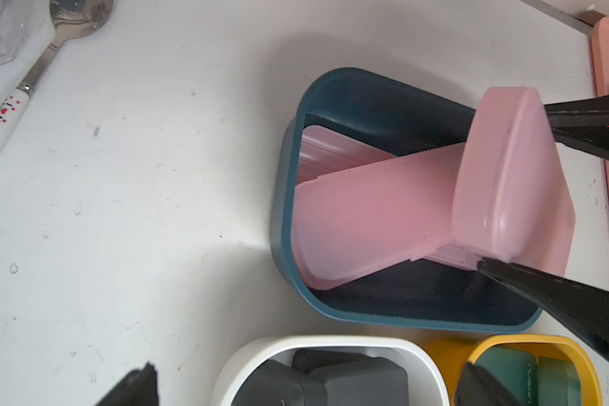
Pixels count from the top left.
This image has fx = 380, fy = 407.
lateral delta fingertips to the yellow tub near [526, 341]
[A] left: 173 millimeters [B] right: 173 millimeters

B

How far is it from the fingertips to the blue tub near [382, 105]?
[A] 490 millimeters [B] 971 millimeters [C] 1927 millimeters [D] 247 millimeters

D

Along the gripper's forward direction, how far do the fingertips have left to the yellow tub near [526, 341]?
[A] 40 millimeters [B] 146 millimeters [C] 77 millimeters

B

